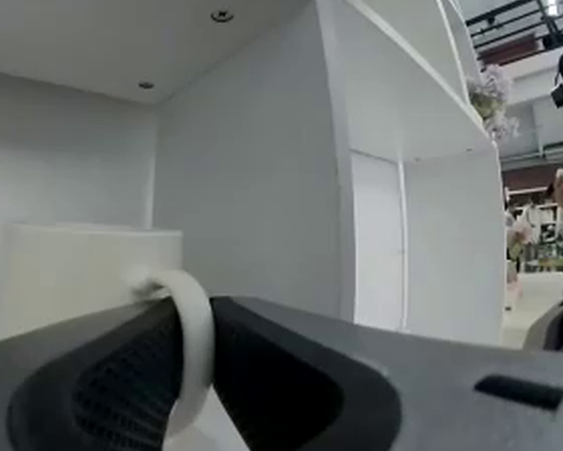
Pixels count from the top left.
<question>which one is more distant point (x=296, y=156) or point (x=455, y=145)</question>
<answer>point (x=455, y=145)</answer>
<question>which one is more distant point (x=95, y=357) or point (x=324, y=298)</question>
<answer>point (x=324, y=298)</answer>
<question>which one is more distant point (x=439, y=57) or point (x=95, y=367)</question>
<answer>point (x=439, y=57)</answer>
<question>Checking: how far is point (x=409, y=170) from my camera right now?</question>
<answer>80.3 centimeters</answer>
